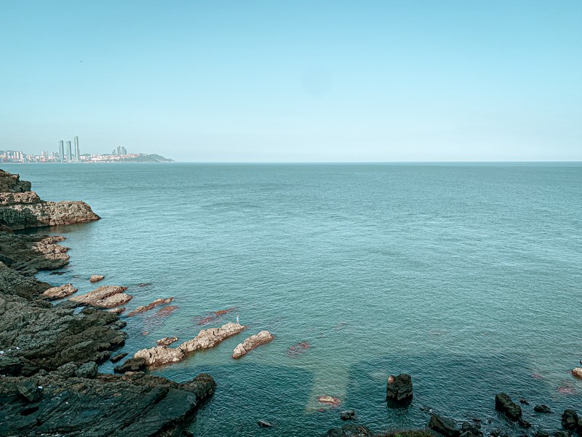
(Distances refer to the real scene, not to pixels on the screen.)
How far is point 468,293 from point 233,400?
142 feet

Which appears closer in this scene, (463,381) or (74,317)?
(463,381)

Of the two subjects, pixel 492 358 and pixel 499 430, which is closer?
pixel 499 430

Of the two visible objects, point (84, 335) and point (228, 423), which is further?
point (84, 335)

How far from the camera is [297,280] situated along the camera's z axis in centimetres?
7044

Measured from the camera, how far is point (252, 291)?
6569 centimetres

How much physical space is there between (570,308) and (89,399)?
63082 millimetres

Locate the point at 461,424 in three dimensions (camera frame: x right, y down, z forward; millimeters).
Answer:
(14973, 18101, 35250)

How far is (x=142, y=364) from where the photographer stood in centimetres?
4375

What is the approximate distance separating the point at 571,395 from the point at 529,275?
1413 inches

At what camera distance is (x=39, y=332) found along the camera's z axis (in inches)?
1832

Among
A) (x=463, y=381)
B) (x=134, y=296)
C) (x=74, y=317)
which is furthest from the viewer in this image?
(x=134, y=296)

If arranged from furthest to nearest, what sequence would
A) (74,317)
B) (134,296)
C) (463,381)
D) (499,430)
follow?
(134,296)
(74,317)
(463,381)
(499,430)

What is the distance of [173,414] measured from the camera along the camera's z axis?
115ft

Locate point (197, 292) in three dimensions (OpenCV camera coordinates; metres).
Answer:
(-15.26, 12.05, 65.56)

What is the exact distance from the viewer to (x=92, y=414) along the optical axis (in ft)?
109

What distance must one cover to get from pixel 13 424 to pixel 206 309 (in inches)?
1171

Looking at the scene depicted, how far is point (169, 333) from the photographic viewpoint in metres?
52.1

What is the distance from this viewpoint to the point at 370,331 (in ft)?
173

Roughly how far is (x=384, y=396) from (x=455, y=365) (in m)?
10.6

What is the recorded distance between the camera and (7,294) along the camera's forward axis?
56.6m

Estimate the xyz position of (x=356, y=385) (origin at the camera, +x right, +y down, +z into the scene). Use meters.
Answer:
(6.72, 17.24, 41.47)

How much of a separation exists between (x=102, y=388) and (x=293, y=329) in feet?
79.6
